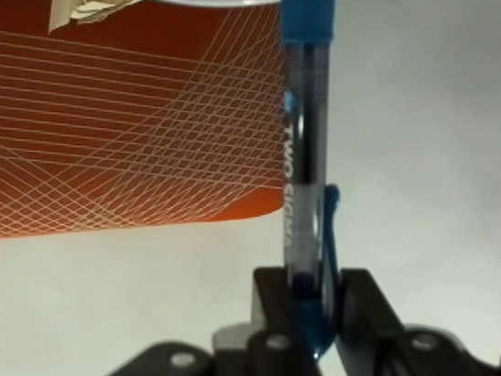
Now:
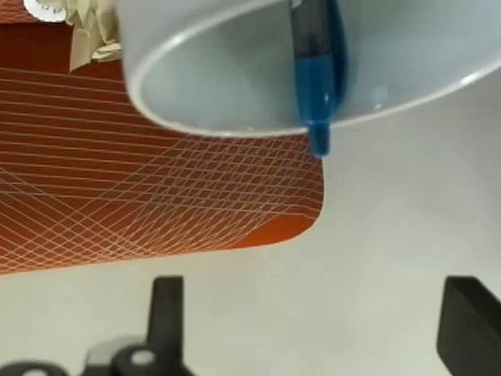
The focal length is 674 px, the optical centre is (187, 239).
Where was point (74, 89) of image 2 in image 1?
[51, 52]
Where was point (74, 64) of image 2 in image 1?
[52, 25]
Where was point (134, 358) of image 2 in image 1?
on the gripper
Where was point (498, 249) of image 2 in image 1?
[476, 230]
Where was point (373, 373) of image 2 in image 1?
hidden
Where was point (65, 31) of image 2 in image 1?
out of view
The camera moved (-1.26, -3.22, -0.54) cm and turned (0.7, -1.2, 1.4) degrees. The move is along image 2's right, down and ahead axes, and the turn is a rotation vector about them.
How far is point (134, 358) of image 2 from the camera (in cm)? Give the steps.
Same point in image 1: it moves with the camera, so can't triangulate
Estimated depth ≈ 12.1 cm
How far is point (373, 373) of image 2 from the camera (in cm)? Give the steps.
Same point in image 1: hidden, so can't triangulate
Estimated depth ≈ 117.4 cm
